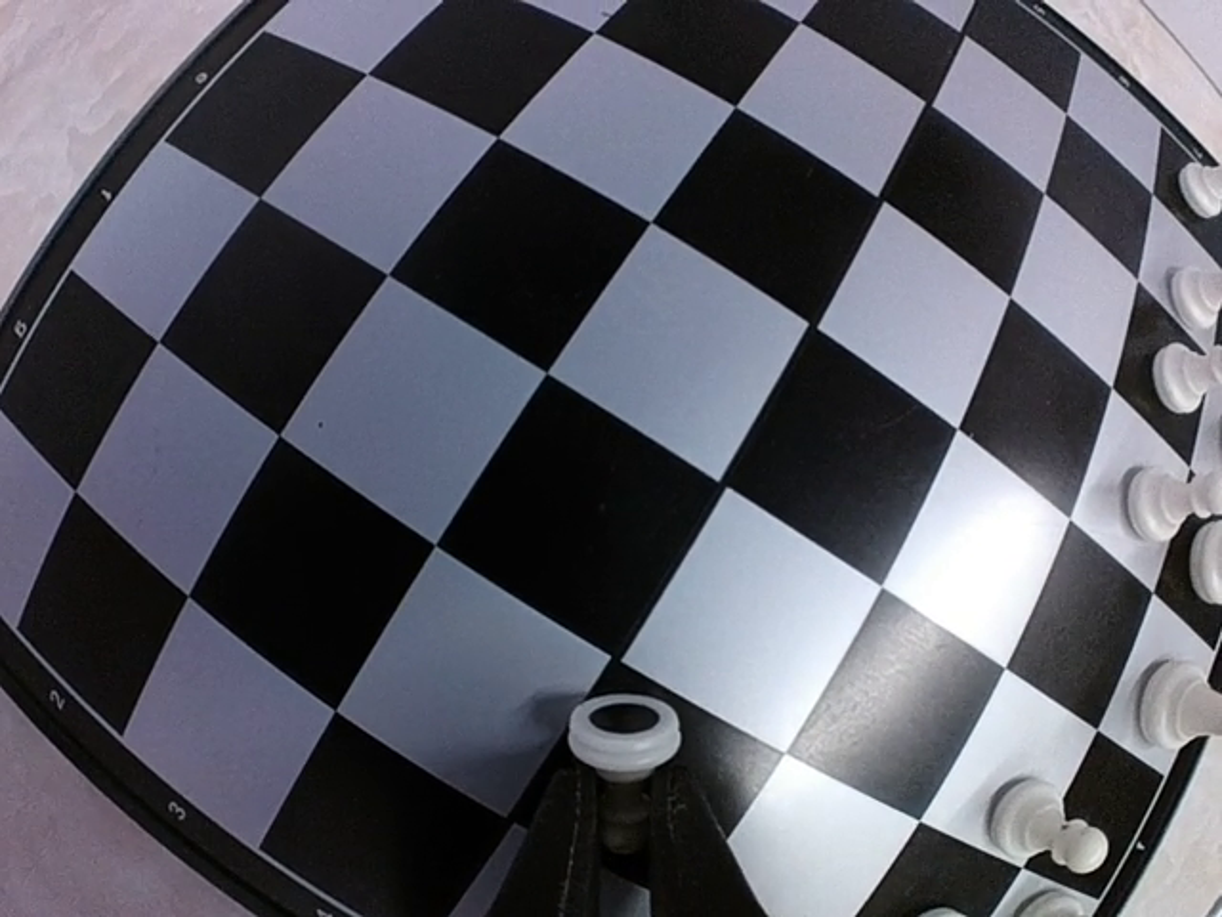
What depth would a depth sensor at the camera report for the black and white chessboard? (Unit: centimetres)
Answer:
~10.2 cm
